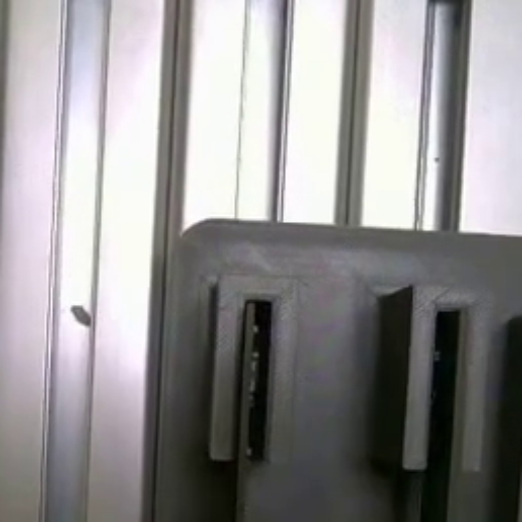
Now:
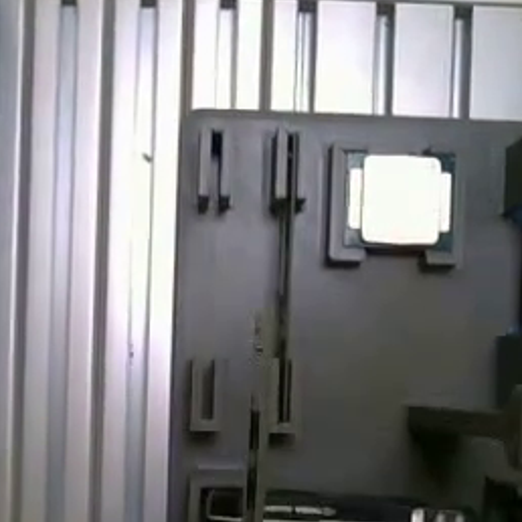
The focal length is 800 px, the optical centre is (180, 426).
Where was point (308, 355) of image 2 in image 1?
out of view
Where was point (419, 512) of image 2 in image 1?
out of view
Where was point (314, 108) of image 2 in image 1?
[460, 215]
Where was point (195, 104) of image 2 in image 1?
[191, 198]
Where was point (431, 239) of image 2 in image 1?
out of view
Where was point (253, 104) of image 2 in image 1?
[324, 204]
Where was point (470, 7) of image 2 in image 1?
out of view
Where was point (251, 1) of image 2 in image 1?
out of view
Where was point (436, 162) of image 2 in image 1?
out of view
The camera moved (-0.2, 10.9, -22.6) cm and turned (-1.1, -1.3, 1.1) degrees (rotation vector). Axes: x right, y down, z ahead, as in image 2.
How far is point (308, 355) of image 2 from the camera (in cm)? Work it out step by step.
In image 1: out of view, so can't triangulate
Depth ~ 39.5 cm
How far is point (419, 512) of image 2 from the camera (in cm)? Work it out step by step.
In image 1: out of view, so can't triangulate
Depth ~ 32.8 cm
